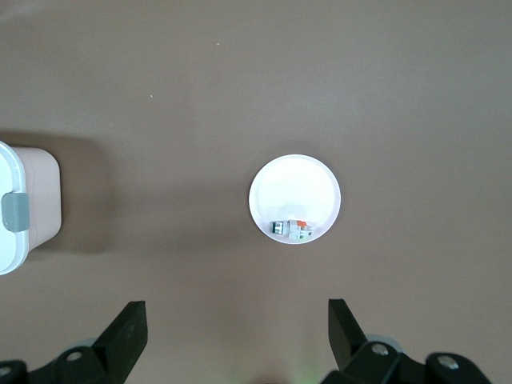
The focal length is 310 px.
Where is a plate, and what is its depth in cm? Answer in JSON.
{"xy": [294, 188], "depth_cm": 63.3}
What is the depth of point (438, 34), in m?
0.579
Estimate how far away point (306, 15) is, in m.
0.582
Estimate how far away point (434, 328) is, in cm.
67.9
